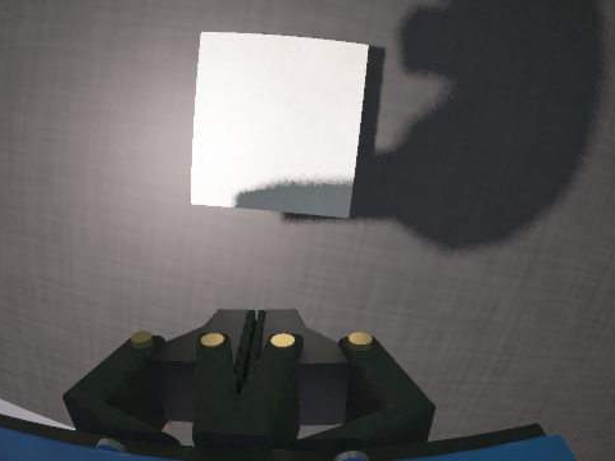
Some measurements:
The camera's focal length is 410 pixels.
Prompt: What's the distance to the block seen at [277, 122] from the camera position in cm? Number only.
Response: 14.4

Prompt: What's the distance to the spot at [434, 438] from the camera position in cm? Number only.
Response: 26.7

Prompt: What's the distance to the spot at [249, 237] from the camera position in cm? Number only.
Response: 21.7

